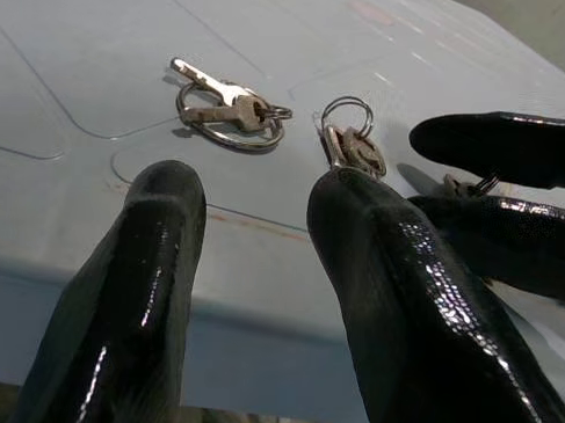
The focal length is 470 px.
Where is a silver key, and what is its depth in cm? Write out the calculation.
Location: (227, 93)
Endpoints: (170, 67), (237, 97)
Apparent size = sqrt((237 - 170)^2 + (97 - 67)^2) = 73 px
Physical size: about 3.1 cm
Distance from the camera = focal length * physical size / apparent size = 470 * 3.1 / 73 = 20.0 cm
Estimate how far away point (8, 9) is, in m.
0.191
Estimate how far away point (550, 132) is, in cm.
19.0
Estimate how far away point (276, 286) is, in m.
0.124
